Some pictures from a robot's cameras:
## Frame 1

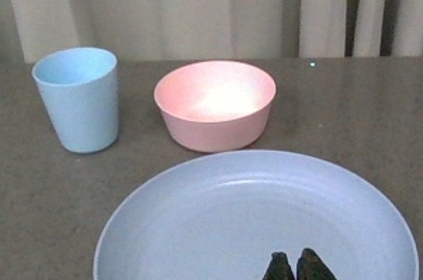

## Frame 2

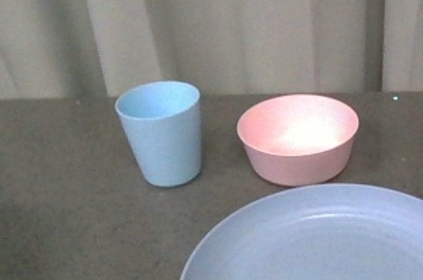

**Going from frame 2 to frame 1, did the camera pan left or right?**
right

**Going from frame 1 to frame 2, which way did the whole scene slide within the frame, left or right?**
right

